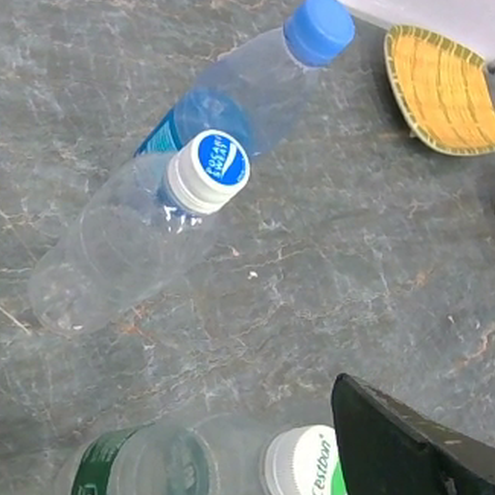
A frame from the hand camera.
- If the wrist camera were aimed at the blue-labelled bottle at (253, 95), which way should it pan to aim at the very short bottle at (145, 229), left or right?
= left
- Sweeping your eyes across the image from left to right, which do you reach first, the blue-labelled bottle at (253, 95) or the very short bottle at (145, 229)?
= the very short bottle
